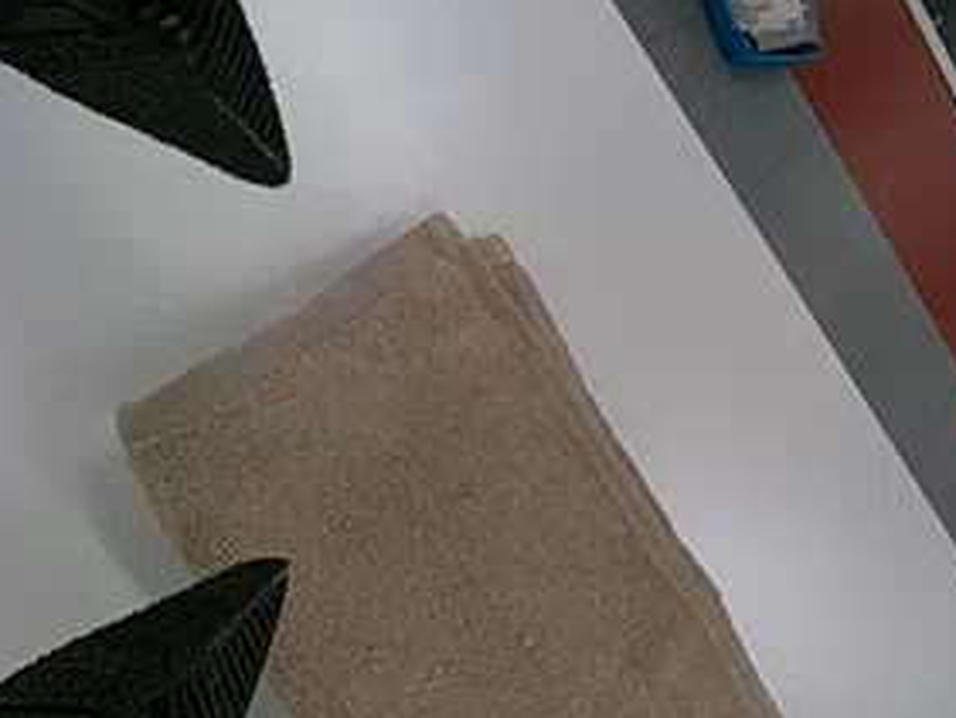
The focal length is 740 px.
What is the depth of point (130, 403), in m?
0.231
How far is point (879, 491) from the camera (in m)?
0.452
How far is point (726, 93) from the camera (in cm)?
178.7
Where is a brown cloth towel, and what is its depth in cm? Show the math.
Pixel: (382, 447)
Edge pixels: (286, 699), (645, 484)
Span in the image = √((645 - 286)² + (699 - 484)²) = 418 px
Physical span ≈ 17.4 cm
Depth = focal length · physical span / span in the image = 740 · 17.4 / 418 = 30.8 cm
